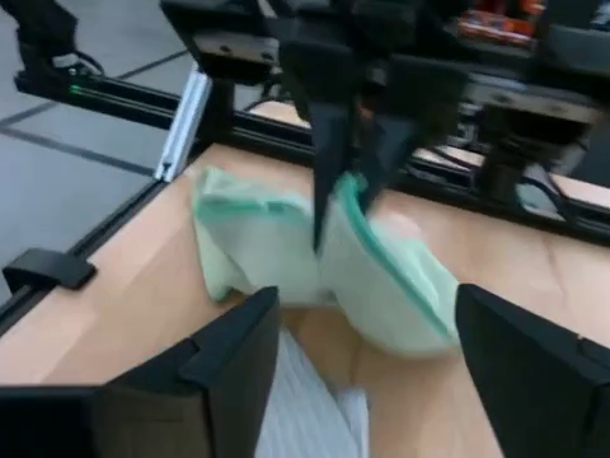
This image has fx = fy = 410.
Q1. What's the as-the-crow-flies distance from the surface at (47, 235) to the surface at (254, 45)? (in cm) Format: JSON
A1. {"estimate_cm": 169.8}

Q2. Distance from camera: which is greater, the surface at (254, 45) or the surface at (439, 230)? Format: JSON
A2. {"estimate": "surface at (439, 230)"}

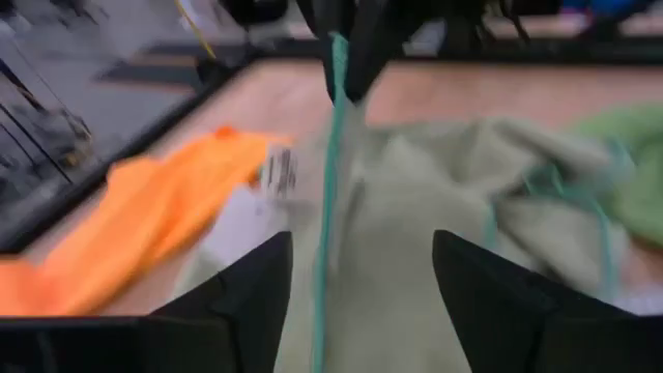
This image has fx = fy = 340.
Q3. What's the as-the-crow-flies distance from the surface at (284, 72) to the surface at (214, 307)? (in cm) Format: JSON
A3. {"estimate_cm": 57.0}

Q4. Distance from camera: which is greater, the surface at (284, 72) or the surface at (88, 118)? Format: JSON
A4. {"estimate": "surface at (88, 118)"}

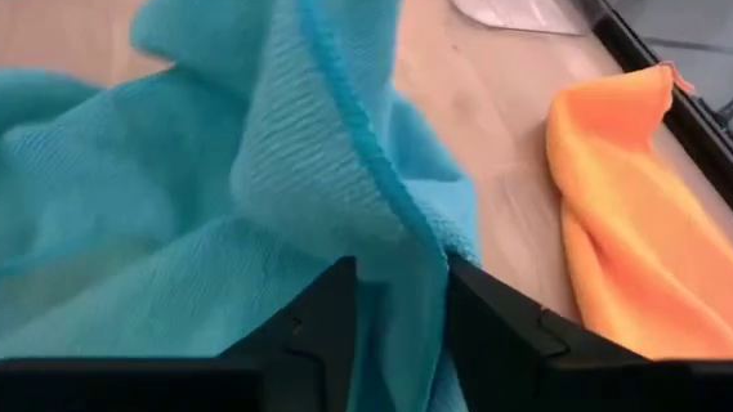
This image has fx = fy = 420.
Q5. What's the as-the-crow-flies distance from the surface at (123, 153) to the surface at (180, 107)? (in cm) Format: JSON
A5. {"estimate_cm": 3.3}

Q6. Distance from camera: which is greater, the surface at (347, 148) or the surface at (123, 262)? Format: JSON
A6. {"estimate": "surface at (123, 262)"}

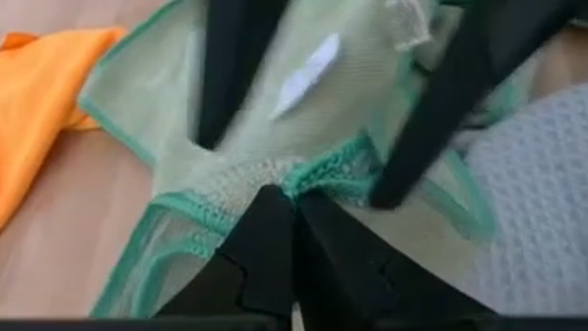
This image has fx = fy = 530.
Q7. What's the as-the-crow-flies distance from the surface at (272, 85) to the surface at (346, 34)? (in cm) Format: JSON
A7. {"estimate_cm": 4.9}

Q8. Distance from camera: which is greater, the surface at (348, 249) or the surface at (179, 172)? Format: JSON
A8. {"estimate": "surface at (179, 172)"}

